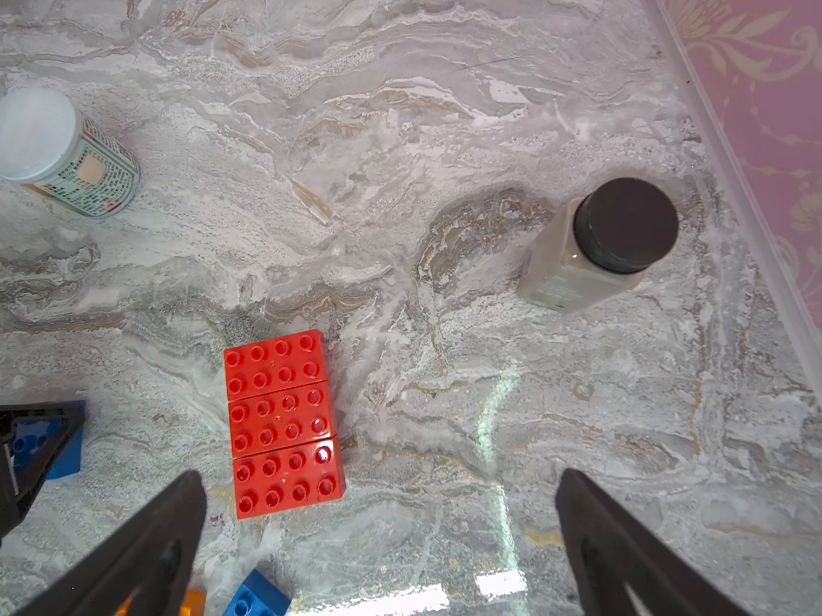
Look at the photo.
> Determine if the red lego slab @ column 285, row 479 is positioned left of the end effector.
yes
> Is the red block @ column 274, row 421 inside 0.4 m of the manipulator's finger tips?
yes
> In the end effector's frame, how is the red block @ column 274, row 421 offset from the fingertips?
Measured from the fingertips in the tool frame, the red block @ column 274, row 421 lies 6.6 cm to the left, 8.6 cm down and 10.6 cm forward.
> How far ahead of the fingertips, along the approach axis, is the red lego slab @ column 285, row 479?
8.5 cm along the approach axis.
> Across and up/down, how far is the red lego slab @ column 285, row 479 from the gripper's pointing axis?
The gripper should go 5.7 cm to the left and 10.9 cm down.
